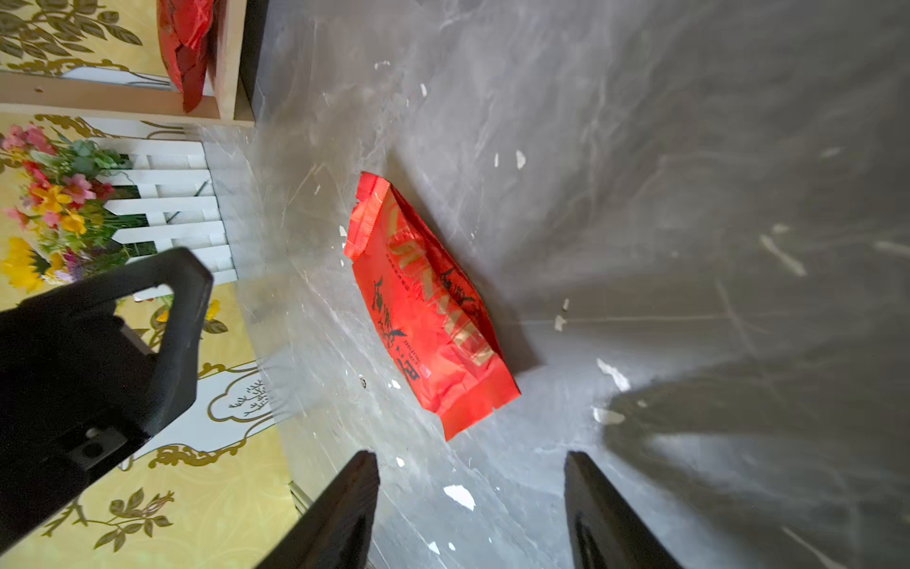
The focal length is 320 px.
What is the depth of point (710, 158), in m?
0.069
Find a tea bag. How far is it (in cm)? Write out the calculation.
Position in the image: (423, 315)
Endpoints: (358, 202), (490, 414)
Apparent span = sqrt((490 - 358)**2 + (414 - 202)**2) = 250 px
Physical span ~ 10.3 cm
Distance = focal length * physical span / apparent span = 320 * 10.3 / 250 = 13.2 cm
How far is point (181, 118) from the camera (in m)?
0.247
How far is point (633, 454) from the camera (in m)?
0.096
